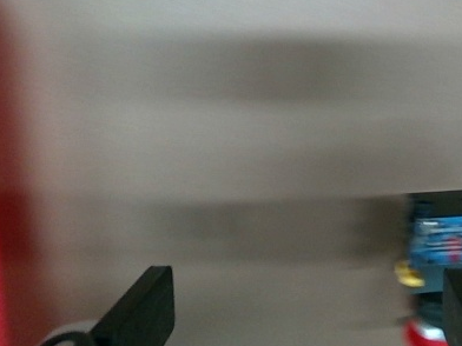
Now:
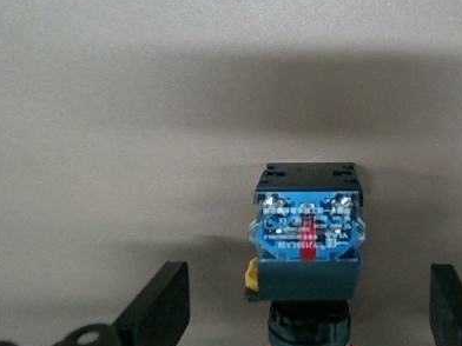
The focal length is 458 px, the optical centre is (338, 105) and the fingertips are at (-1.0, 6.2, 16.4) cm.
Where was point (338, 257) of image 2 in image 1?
out of view
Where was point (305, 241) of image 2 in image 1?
[454, 250]
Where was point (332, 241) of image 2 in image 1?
out of view
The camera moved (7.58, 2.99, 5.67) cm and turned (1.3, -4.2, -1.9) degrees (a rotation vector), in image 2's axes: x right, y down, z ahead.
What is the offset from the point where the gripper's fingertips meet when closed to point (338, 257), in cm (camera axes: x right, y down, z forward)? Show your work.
Same point in image 1: out of view, so can't triangulate
Depth ≈ 14.8 cm
Right of the camera = (x − centre x) × depth ÷ focal length = (338 − 338) × 14.8 ÷ 458 = 0.0 cm
Down from the camera = (y − centre y) × depth ÷ focal length = (257 − 105) × 14.8 ÷ 458 = 4.9 cm
Offset = (right, down, depth) − fingertips = (0.0, 4.9, 14.8) − (-1.0, 6.2, 16.4) = (1.0, -1.3, -1.6) cm
Between the fingers? maybe
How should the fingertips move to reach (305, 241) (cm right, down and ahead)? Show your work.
Same point in image 1: (454, 250)
Lens distortion: small
Without the rotation = (454, 250) rotated by (-1.3, 4.2, 1.9) degrees = (486, 269)
Disparity in x = 486 − 305 = 181 px
Pixels from centre = 486 − 338 = 148 px
Depth = (focal length × move right − pixels from centre × move ahead) ÷ disparity = (458 × 7.58 − 148 × 5.67) ÷ 181 = (3471.64 − 839.16) ÷ 181 = 2632.48 ÷ 181 = 14.5 cm
Right of the camera = (x − centre x) × depth ÷ focal length = (305 − 338) × 14.5 ÷ 458 = -1.0 cm
Down from the camera = (y − centre y) × depth ÷ focal length = (241 − 105) × 14.5 ÷ 458 = 4.3 cm
Offset = (right, down, depth) − fingertips = (-1.0, 4.3, 14.5) − (-1.0, 6.2, 16.4) = (0.0, -1.9, -1.9) cm
Between the fingers? no
